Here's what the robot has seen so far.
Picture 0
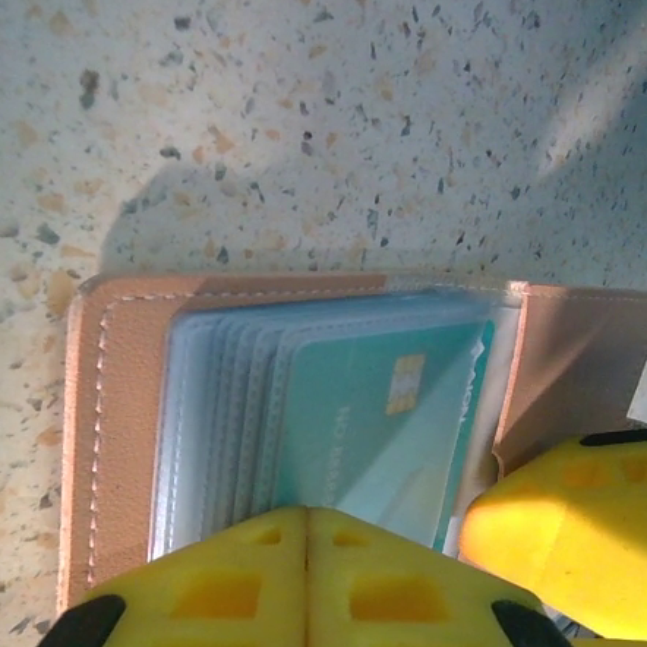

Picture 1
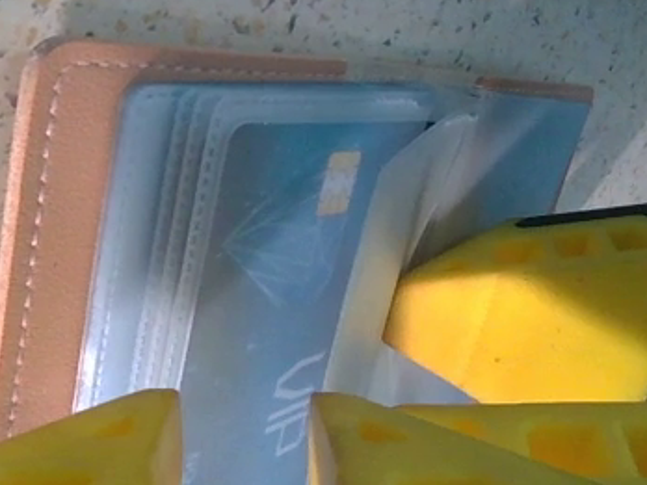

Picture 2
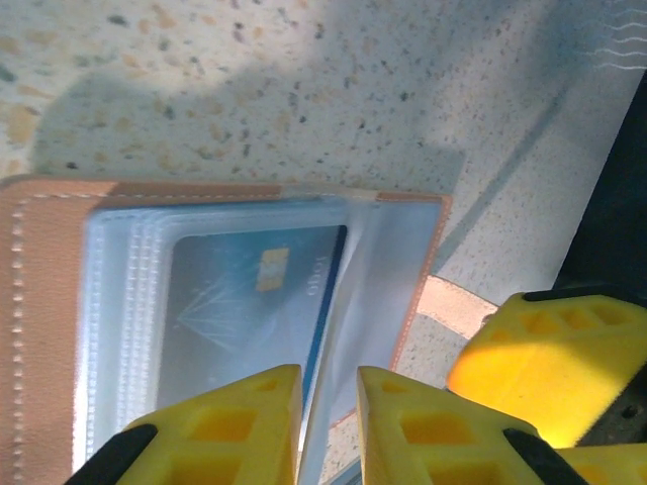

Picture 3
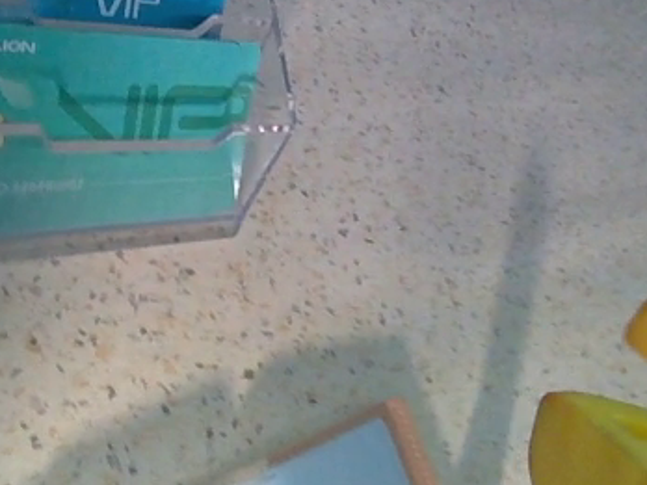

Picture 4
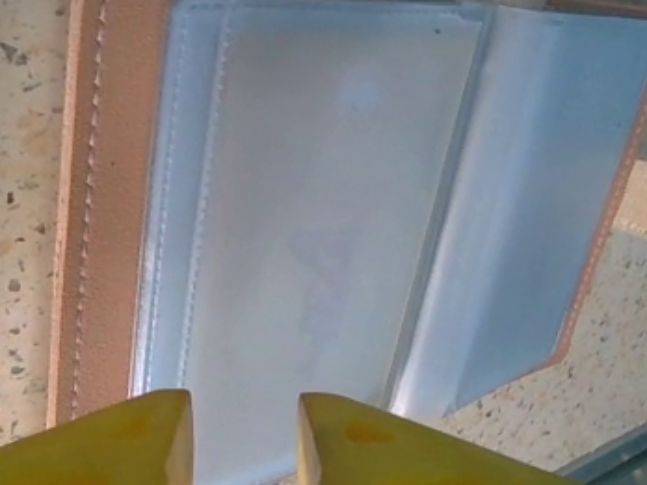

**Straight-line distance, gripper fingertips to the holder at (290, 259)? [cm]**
around 3.8 centimeters

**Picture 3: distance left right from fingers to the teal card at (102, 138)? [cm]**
4.0 centimeters left

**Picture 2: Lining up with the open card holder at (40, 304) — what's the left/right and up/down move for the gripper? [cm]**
5.3 centimeters left and 3.0 centimeters up

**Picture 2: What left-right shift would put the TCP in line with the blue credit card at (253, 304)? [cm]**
1.9 centimeters left

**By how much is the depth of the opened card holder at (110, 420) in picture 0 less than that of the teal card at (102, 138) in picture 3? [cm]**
12.4 centimeters

